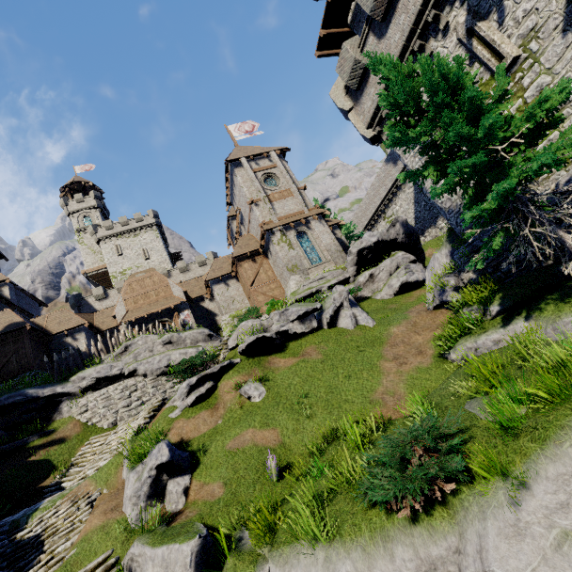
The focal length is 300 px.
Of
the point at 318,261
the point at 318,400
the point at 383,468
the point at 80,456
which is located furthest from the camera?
the point at 318,261

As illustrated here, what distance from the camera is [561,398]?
456 centimetres

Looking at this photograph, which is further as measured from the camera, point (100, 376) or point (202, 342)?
point (202, 342)

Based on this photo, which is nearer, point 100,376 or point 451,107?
point 451,107

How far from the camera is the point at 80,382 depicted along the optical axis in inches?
724

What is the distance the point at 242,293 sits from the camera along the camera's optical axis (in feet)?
104

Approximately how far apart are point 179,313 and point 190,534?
964 inches

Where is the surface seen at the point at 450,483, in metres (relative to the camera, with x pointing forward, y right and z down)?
(4.88, 2.71, 3.25)

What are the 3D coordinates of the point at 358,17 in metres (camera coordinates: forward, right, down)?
(21.44, 5.18, -18.98)

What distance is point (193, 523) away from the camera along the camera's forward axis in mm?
7527

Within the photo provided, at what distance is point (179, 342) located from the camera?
69.1 feet

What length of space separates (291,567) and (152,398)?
15702 mm

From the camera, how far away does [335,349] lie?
14.7 meters

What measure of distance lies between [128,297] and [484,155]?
30.3 meters

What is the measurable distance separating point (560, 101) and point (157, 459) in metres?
15.1

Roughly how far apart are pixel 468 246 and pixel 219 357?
13.3 meters

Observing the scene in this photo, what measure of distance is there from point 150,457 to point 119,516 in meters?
1.66

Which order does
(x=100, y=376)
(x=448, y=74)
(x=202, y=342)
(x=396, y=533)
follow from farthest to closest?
(x=202, y=342) → (x=100, y=376) → (x=448, y=74) → (x=396, y=533)

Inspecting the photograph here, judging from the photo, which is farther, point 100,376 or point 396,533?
point 100,376

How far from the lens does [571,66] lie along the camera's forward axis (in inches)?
348

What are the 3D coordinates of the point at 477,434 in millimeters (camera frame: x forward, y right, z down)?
(5405, 3500, 2706)

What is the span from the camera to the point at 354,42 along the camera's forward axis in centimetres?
1533

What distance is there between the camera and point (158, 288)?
100 feet
